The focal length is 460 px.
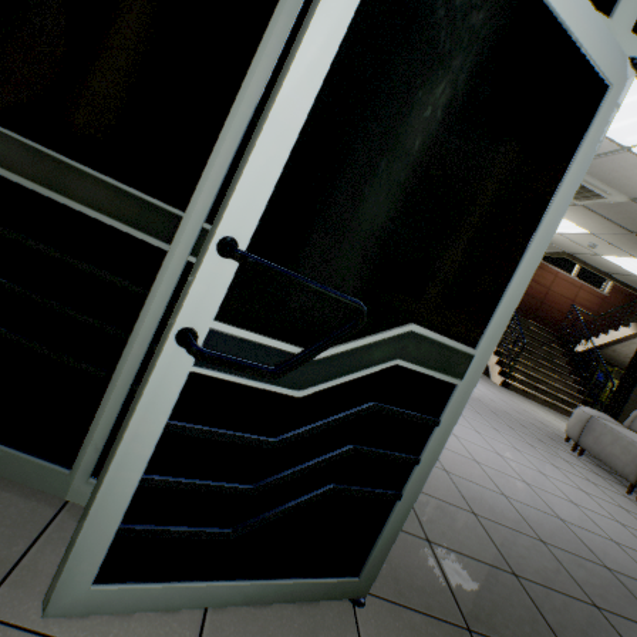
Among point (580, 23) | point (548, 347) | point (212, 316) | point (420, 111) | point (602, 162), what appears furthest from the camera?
point (548, 347)

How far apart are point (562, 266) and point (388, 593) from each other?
15917 millimetres

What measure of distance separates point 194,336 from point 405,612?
1.36 meters

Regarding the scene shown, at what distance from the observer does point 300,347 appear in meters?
1.17

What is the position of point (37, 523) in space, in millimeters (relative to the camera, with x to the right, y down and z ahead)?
(-795, 576, 1348)

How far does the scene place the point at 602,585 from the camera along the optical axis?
2.68 m

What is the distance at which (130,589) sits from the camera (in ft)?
3.88

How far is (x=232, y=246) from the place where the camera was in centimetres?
93

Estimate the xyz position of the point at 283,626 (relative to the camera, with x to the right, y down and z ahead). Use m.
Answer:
(-0.10, 0.90, 1.40)

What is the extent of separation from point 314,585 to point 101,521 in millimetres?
748

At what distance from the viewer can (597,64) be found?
128cm

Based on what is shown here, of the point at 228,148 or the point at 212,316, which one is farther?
the point at 228,148

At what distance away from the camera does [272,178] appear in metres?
0.97

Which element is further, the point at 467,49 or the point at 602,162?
the point at 602,162

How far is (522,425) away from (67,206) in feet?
21.9

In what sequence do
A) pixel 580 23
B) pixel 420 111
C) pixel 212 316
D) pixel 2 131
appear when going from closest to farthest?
pixel 212 316 → pixel 420 111 → pixel 580 23 → pixel 2 131

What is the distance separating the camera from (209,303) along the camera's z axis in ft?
3.31

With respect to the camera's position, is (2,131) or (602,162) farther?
(602,162)

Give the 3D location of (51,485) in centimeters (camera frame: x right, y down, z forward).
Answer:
(-83, 51, 147)

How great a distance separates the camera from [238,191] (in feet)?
3.11

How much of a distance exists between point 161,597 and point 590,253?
992cm

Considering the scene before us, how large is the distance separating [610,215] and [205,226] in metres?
6.93

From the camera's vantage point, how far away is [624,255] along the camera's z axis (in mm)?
7973
